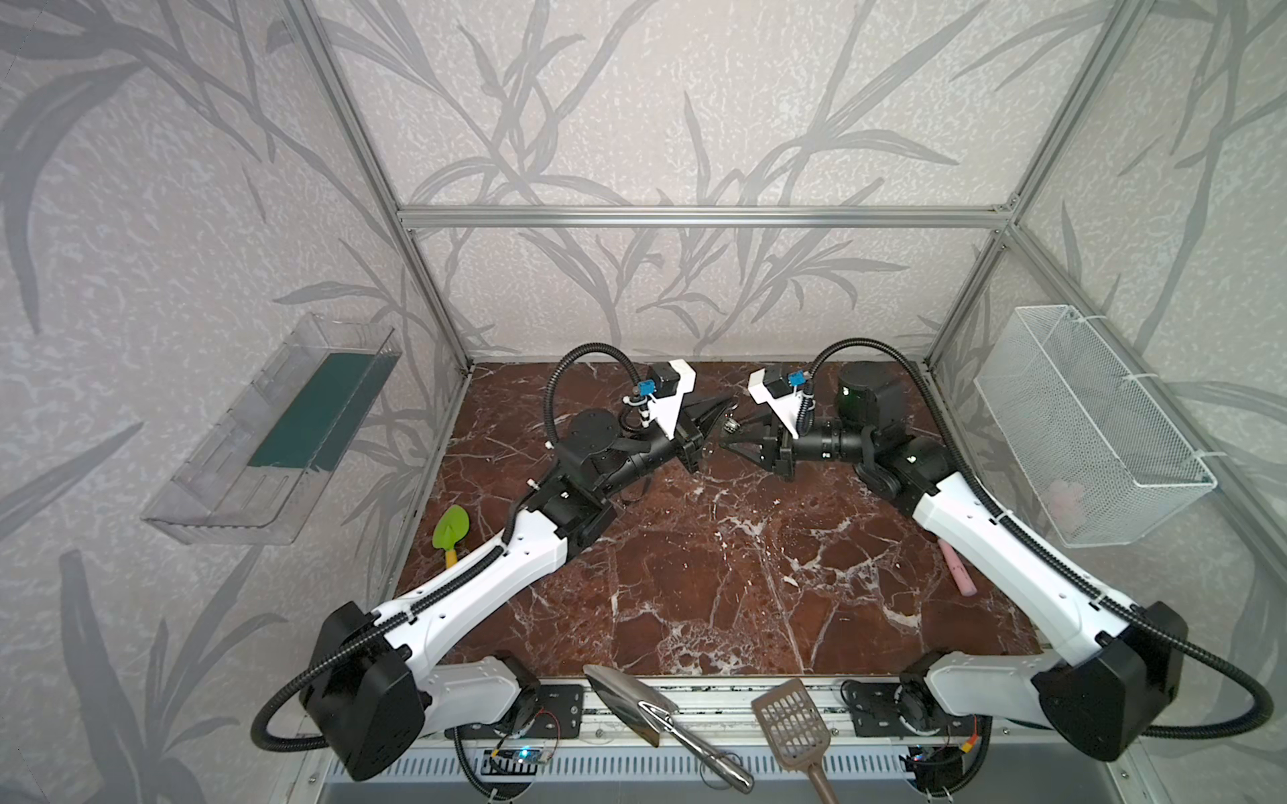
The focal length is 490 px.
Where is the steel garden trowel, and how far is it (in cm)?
(648, 713), 73.8 cm
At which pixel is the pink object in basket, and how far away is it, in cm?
(1064, 500), 74.5 cm
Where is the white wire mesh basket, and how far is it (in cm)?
(1111, 481), 63.2 cm
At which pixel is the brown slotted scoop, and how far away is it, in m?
(791, 722), 0.727 m
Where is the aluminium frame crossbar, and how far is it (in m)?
(408, 217), 0.942 m
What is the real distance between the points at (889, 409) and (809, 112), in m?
0.587
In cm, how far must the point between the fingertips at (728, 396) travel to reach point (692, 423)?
7.6
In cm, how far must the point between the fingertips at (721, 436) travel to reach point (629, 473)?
15.1
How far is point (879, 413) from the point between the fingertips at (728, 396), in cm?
18.7
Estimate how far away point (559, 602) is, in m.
0.864
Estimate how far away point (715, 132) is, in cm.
86.4
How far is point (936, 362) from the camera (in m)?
1.262
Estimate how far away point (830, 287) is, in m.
1.129
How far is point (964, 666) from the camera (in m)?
0.600
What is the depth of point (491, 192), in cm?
94.3
